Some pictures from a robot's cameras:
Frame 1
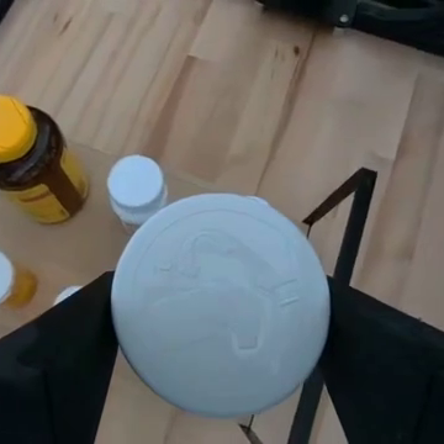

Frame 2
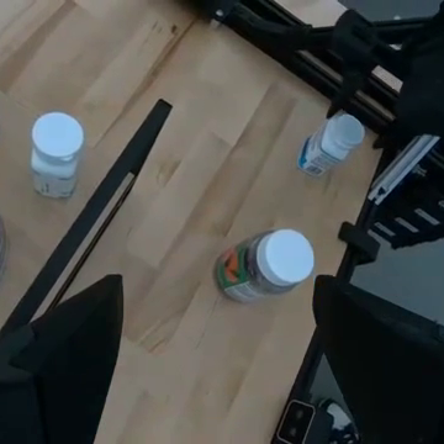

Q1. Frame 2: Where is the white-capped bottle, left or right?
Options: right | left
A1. left

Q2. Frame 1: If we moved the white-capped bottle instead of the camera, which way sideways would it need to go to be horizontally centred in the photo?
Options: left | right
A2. right

